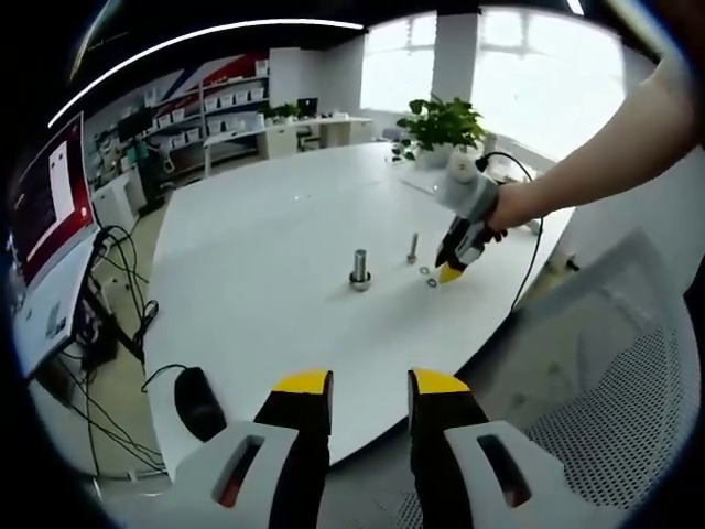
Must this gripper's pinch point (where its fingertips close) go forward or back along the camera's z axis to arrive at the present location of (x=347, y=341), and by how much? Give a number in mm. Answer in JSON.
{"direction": "forward", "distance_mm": 185}

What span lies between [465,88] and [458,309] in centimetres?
279.1

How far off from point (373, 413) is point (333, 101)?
5.397m

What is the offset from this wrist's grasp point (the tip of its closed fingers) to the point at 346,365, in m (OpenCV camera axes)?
(-0.023, 0.073, 0.157)

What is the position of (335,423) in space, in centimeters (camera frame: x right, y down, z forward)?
(-3.5, 17.6, 22.3)

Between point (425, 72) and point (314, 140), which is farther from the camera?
point (314, 140)

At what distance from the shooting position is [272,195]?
668 mm

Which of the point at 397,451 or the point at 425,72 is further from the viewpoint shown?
the point at 425,72

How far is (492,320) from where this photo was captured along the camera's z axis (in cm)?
34.1

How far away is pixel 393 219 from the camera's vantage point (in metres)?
0.568

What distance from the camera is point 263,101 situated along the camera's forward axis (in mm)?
3774

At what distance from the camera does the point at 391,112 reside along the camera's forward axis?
328.9cm

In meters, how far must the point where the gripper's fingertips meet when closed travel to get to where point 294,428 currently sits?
0.065

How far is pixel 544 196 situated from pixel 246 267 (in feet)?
1.654

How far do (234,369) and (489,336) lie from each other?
376mm

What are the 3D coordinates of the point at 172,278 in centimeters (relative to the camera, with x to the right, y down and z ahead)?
(-41.7, 2.0, 37.6)

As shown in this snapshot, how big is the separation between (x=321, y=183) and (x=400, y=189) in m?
0.268

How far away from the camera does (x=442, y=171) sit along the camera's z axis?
94.3cm

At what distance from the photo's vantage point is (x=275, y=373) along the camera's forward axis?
265 millimetres

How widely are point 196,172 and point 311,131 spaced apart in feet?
8.374

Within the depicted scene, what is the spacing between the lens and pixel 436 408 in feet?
0.245

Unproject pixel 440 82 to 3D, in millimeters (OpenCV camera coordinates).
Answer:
(898, -2267, 2062)

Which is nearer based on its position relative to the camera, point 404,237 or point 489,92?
point 404,237

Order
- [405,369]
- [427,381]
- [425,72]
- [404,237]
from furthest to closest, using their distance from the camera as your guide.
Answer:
[425,72] → [404,237] → [405,369] → [427,381]

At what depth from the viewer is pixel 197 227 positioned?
0.526 meters

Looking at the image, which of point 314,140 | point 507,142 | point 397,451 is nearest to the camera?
point 397,451

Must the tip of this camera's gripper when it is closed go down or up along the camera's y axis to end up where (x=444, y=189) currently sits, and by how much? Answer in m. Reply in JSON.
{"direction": "up", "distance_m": 0.151}
